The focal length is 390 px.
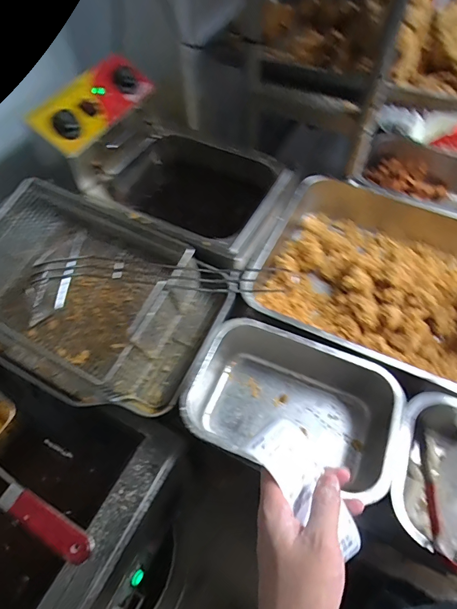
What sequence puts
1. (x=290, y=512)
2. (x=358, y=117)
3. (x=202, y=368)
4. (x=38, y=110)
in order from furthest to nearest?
(x=358, y=117), (x=38, y=110), (x=202, y=368), (x=290, y=512)

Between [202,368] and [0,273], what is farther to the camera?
[0,273]

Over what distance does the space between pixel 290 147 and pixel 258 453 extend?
0.850 metres

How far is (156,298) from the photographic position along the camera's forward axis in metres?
0.579

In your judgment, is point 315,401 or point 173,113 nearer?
point 315,401

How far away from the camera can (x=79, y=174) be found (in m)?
0.737

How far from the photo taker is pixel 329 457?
0.638m

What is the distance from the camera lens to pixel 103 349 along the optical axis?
69.3 cm

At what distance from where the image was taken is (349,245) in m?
0.878

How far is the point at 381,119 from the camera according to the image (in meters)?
1.188

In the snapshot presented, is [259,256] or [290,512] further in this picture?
[259,256]

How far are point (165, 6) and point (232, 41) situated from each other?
0.476 feet

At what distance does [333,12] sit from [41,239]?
0.926m

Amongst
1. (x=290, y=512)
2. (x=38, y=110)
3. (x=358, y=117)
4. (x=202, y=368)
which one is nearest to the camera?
(x=290, y=512)

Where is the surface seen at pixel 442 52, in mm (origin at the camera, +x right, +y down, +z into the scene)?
(445, -525, 813)

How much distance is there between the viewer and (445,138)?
3.031 ft

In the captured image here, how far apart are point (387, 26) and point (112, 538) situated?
0.953m

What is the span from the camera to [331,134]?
0.827 metres

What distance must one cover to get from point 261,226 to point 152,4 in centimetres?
46.4

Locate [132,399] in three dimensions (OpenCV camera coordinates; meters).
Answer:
(-0.161, 0.159, 0.654)

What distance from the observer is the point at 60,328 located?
0.713 metres

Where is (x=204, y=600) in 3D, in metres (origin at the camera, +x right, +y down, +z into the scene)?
(-0.077, 0.943, 1.243)

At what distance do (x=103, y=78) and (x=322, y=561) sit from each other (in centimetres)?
85.0
